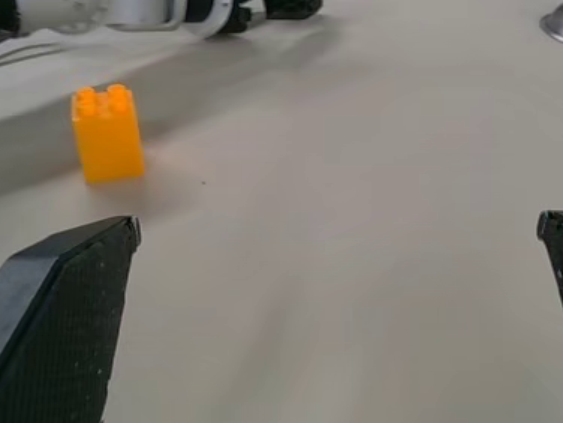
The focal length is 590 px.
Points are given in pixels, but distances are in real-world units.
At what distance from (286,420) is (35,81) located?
361 millimetres

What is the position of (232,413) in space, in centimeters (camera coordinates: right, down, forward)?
(-1.7, 7.1, 21.3)

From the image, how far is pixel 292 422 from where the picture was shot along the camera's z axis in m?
0.209

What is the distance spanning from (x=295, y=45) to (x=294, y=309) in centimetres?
32.5

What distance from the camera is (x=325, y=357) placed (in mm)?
231

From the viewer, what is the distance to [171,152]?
36.7 cm

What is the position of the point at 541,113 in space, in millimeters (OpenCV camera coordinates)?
(185, -70, 405)

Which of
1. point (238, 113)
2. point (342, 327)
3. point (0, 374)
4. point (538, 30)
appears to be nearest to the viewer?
point (0, 374)

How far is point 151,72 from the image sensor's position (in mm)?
470

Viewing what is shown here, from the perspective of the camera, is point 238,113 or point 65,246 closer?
point 65,246

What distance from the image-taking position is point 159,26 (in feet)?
1.500

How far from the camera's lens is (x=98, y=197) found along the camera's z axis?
13.11 inches

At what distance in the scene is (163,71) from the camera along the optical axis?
47.3 centimetres

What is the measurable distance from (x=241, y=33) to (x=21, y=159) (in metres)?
0.252

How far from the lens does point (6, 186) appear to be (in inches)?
13.61

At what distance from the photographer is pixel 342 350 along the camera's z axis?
9.20 inches

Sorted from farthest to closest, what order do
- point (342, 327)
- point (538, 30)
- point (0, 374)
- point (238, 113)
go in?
1. point (538, 30)
2. point (238, 113)
3. point (342, 327)
4. point (0, 374)

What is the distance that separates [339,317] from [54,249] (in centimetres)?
18.1

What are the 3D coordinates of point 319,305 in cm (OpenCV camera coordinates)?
(1.7, 4.0, 25.5)

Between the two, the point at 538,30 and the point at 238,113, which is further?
the point at 538,30

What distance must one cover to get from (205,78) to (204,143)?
10.2 cm

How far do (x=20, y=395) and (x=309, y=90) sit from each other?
1.286 feet

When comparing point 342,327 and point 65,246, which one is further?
point 342,327
